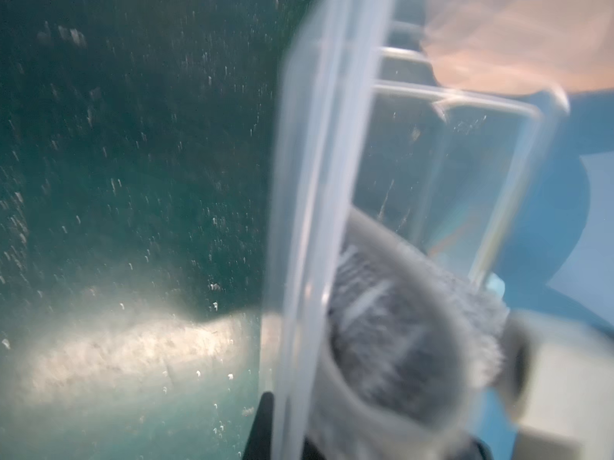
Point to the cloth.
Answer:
(406,331)

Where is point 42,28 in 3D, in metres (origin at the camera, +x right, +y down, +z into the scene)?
(-0.148, -0.105, 0.137)

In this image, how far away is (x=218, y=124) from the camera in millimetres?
200

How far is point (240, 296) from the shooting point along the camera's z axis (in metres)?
0.23

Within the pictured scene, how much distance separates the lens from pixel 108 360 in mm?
173

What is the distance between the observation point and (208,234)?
20.6 centimetres

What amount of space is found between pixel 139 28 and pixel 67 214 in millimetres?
120

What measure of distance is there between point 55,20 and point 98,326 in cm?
17.8

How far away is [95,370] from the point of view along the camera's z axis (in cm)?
16.8

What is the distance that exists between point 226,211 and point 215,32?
0.401 ft

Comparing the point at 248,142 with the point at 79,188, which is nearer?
the point at 79,188

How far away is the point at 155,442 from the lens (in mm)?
200

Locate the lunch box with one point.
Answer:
(314, 199)

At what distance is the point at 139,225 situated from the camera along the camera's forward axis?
175mm

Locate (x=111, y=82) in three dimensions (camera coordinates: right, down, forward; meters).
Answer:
(-0.124, -0.087, 0.158)

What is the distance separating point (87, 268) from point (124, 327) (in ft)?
0.16

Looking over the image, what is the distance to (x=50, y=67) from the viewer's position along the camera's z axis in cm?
14.0

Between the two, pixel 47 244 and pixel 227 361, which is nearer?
pixel 47 244
